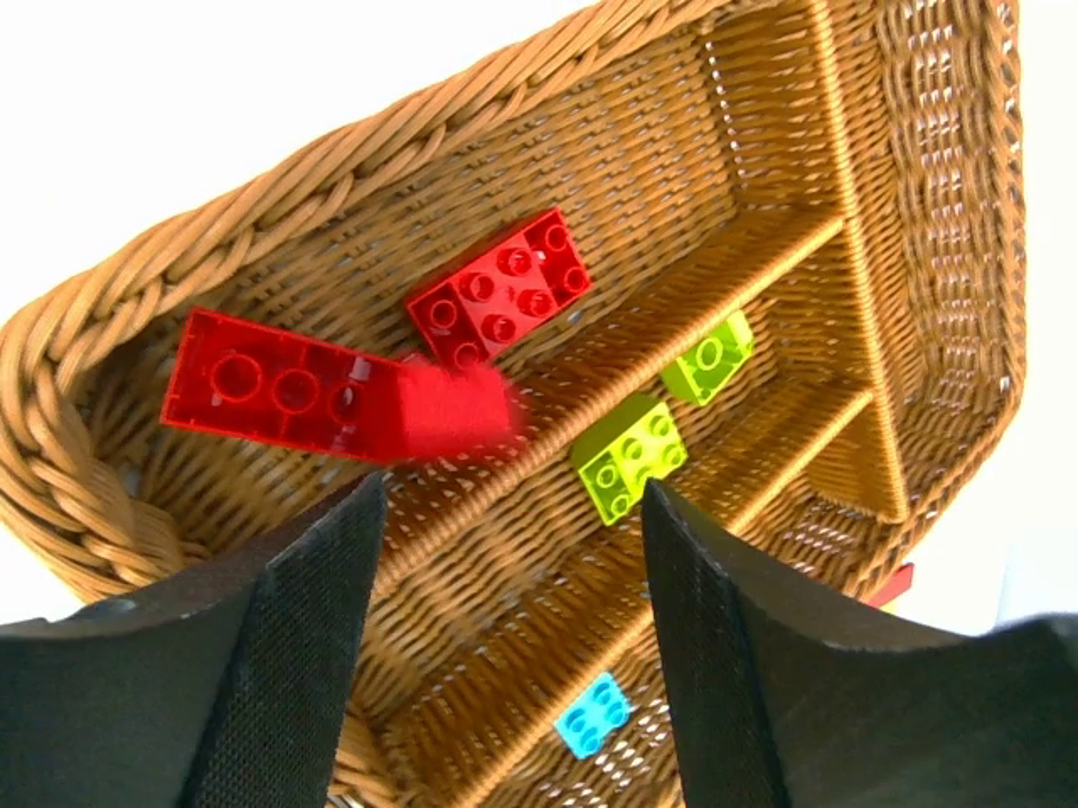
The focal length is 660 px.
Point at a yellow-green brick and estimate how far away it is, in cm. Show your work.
Position in the image: (632, 458)
Edges: (586, 489), (672, 418)
Span in the image = sqrt((672 - 586)^2 + (489 - 418)^2) = 112 px
Actual span ≈ 4.6 cm
Distance from the camera = focal length * actual span / span in the image = 660 * 4.6 / 112 = 27.1 cm
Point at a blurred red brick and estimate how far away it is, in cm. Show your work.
Position in the image: (452, 413)
Edges: (176, 366), (522, 428)
Span in the image = sqrt((522 - 176)^2 + (428 - 366)^2) = 352 px
Actual span ≈ 9.9 cm
Distance from the camera = focal length * actual span / span in the image = 660 * 9.9 / 352 = 18.6 cm
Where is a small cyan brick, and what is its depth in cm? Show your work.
Position in the image: (590, 716)
Edges: (568, 745), (623, 690)
Span in the image = sqrt((623 - 568)^2 + (745 - 690)^2) = 78 px
Actual span ≈ 3.3 cm
Distance from the camera = focal length * actual span / span in the image = 660 * 3.3 / 78 = 27.9 cm
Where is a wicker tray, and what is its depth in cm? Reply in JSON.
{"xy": [101, 337], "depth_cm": 13.3}
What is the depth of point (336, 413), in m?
0.189
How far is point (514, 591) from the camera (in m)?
0.274
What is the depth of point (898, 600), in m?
0.483
